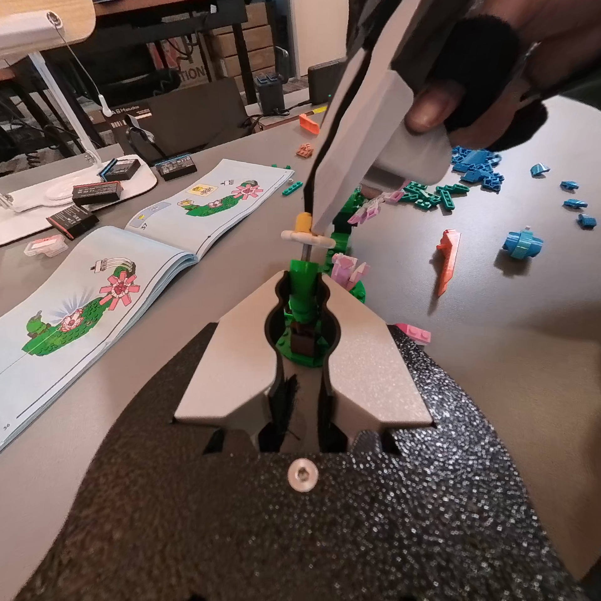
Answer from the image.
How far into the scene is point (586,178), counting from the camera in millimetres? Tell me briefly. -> About 272 mm from the camera.
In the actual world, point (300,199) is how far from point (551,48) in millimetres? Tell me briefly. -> roughly 224 mm
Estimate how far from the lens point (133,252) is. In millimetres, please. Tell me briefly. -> About 246 mm.
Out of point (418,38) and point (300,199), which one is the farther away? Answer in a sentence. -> Point (300,199), it's more distant.
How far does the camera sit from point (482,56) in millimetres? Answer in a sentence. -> It's about 95 mm away.
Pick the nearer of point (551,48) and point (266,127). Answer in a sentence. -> I'd say point (551,48).
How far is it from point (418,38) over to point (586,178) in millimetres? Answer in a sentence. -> My estimate is 329 mm.
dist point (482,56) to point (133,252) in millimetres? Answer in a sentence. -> It comes to 280 mm.
